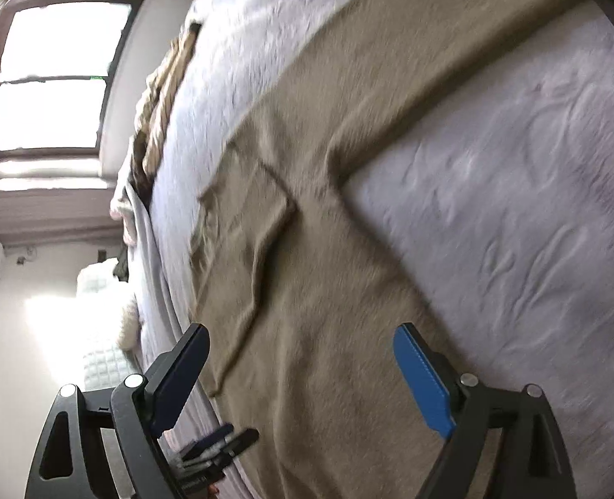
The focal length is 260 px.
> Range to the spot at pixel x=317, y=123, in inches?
7.2 inches
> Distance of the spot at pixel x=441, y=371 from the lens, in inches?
2.9 inches
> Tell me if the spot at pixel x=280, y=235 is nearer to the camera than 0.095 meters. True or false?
false
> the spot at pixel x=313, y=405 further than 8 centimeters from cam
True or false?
true
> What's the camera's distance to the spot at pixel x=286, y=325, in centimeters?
21.0 centimeters
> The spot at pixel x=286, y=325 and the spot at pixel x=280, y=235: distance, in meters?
0.077 meters
